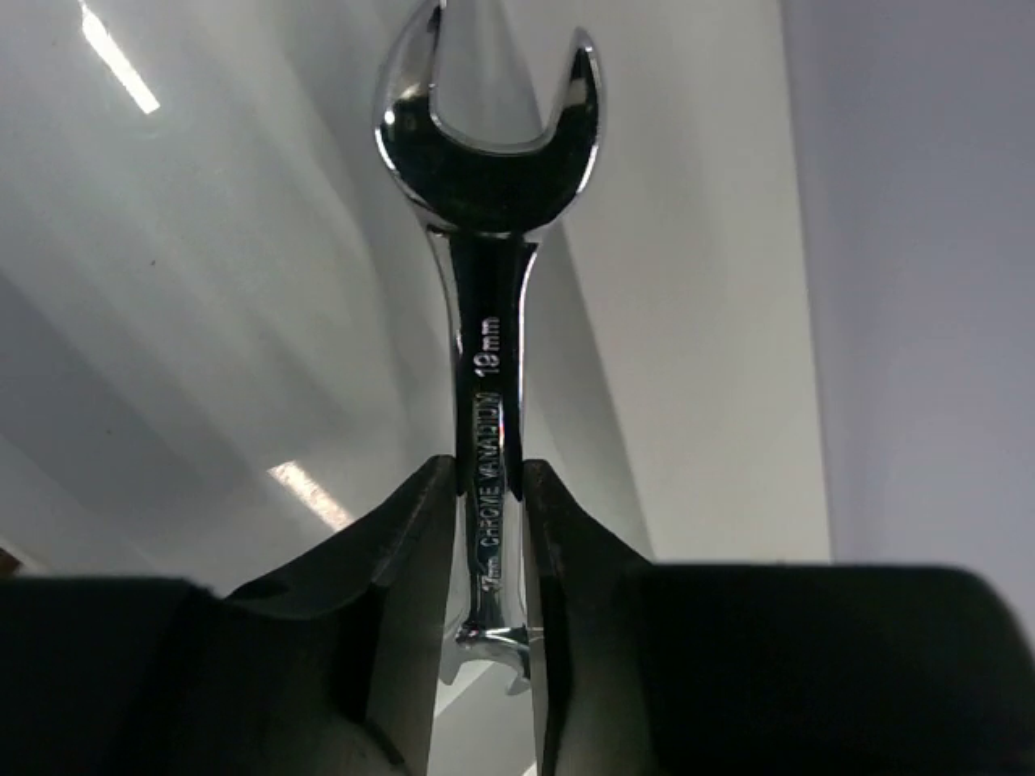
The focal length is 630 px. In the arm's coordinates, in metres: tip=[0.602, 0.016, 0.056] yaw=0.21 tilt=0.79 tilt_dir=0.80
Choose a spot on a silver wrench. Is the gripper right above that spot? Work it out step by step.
Silver wrench: at (487, 201)
Spot straight below the gripper: (443, 438)
Gap right in the picture ≈ -0.010 m, ignoring height (the point only appears right of the landing spot because of the viewpoint)
Gap up in the picture ≈ 0.064 m
Picture right, in the arm's axes = (cos(yaw), sin(yaw)) = (cos(0.21), sin(0.21)) = (0.978, 0.208)
Picture up, in the arm's axes = (-sin(yaw), cos(yaw)) = (-0.208, 0.978)
Move = gap right * picture right + gap up * picture up = -0.010 * (0.978, 0.208) + 0.064 * (-0.208, 0.978) = (-0.023, 0.061) m
Target = tip + move = (0.602, 0.016) + (-0.023, 0.061) = (0.579, 0.077) m
Length of the move = sqrt((-0.023)^2 + 0.061^2) = 0.065 m
Lined up (within 0.02 m)? 0.065 >= 0.02, so no
